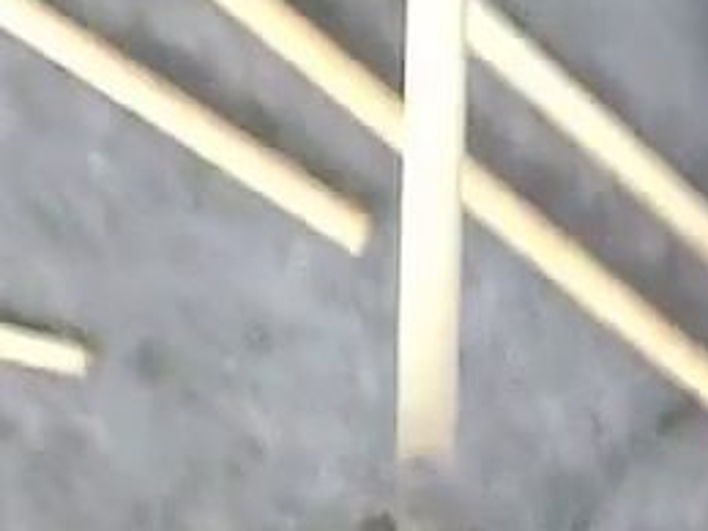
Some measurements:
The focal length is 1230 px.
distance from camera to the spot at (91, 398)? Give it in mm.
192
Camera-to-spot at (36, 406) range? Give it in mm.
193
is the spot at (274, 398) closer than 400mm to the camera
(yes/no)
yes
